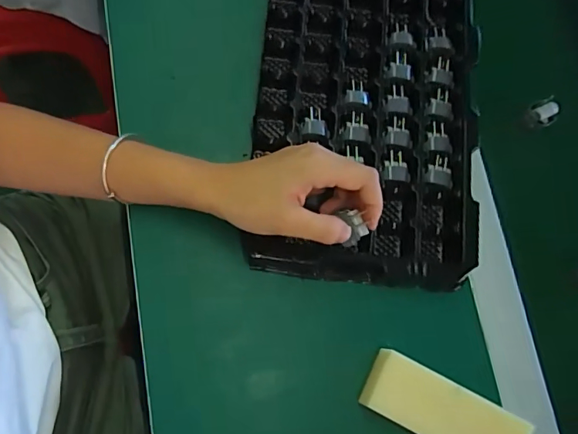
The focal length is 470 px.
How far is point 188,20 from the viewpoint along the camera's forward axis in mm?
712

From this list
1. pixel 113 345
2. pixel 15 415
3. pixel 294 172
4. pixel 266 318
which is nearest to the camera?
pixel 15 415

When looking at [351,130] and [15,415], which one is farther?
[351,130]

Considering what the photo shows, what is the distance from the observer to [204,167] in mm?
374

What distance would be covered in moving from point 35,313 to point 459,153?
1.315 feet

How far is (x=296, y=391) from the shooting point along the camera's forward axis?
0.40m

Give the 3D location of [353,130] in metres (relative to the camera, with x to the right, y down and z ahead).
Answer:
(0.056, -0.079, 0.443)

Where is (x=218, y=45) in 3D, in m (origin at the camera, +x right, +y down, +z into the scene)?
(-0.117, -0.276, 0.744)

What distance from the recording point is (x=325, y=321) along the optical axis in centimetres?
41.8

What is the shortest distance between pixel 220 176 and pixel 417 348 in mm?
224

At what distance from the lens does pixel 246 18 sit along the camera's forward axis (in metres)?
0.72

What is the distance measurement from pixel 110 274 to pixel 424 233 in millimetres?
342

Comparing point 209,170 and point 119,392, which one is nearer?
point 209,170

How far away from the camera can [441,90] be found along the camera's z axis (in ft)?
1.53

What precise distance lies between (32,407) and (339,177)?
0.30m

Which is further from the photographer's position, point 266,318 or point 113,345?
point 113,345

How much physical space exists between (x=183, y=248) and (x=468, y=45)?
0.32 m

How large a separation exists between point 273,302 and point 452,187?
18.7 centimetres

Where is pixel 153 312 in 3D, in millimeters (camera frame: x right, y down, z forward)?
(-121, 86, 402)

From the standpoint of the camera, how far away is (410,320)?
0.43 metres

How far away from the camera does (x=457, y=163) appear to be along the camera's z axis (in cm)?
45.0

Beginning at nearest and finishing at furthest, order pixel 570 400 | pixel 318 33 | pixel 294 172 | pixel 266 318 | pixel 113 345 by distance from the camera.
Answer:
pixel 294 172 → pixel 266 318 → pixel 318 33 → pixel 113 345 → pixel 570 400

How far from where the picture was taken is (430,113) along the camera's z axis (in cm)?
45.8
